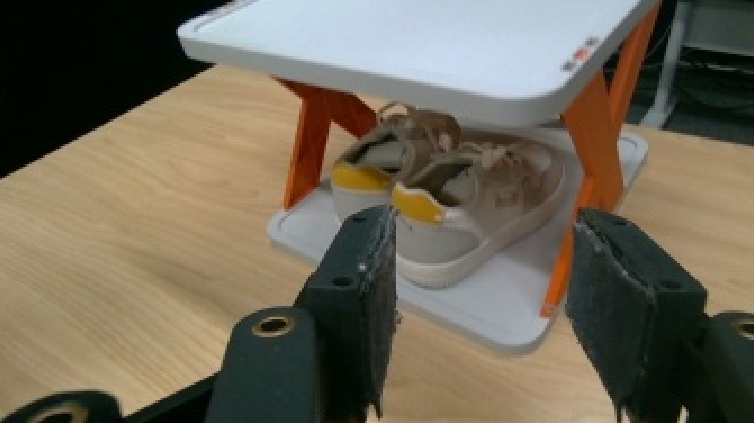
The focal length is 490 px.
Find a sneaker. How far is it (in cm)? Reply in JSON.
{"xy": [487, 190], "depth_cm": 31.7}
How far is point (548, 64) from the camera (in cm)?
21.1
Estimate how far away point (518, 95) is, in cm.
18.5
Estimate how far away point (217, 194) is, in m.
0.46
